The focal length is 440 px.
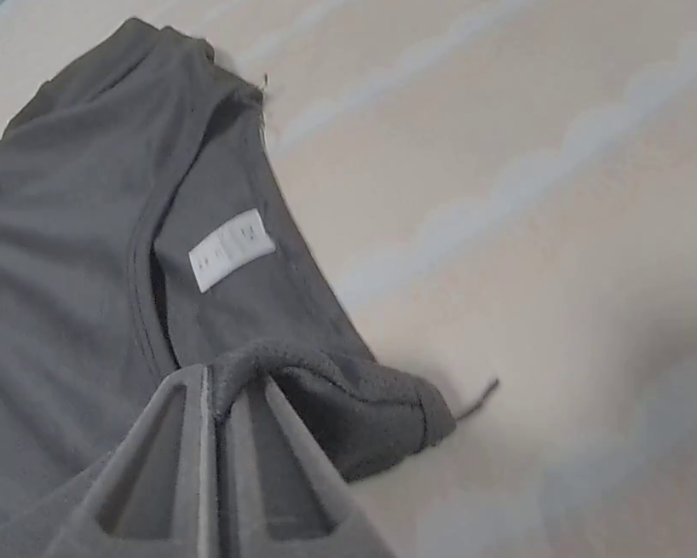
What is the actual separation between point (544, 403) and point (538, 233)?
0.048 metres

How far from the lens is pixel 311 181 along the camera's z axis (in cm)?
17.3

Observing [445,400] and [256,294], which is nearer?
[445,400]

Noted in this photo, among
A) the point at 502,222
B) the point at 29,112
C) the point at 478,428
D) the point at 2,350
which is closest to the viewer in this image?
the point at 478,428

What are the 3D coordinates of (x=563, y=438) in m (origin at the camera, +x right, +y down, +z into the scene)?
(0.054, 0.041, 0.113)

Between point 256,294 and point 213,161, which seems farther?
point 213,161

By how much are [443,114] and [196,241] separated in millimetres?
108

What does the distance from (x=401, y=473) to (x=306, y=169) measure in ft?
0.373

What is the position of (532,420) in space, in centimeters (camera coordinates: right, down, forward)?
(4.7, 3.7, 11.7)

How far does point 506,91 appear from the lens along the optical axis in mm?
158

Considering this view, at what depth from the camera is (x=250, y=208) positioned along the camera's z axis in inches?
6.63

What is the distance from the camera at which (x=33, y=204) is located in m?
0.224

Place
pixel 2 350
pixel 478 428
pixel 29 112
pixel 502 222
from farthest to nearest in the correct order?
pixel 29 112
pixel 2 350
pixel 502 222
pixel 478 428

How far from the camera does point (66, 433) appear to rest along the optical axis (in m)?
0.149

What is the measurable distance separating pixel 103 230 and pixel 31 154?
131 millimetres

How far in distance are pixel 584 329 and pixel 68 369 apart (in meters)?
0.181

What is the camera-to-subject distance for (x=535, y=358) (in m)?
0.123

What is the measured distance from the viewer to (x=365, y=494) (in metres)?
0.121

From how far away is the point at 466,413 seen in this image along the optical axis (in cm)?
12.3

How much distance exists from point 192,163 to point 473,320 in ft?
0.449

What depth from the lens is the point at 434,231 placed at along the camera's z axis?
14.8 cm

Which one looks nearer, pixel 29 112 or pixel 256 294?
pixel 256 294

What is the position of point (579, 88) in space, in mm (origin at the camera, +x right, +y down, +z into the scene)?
(86, -61, 147)
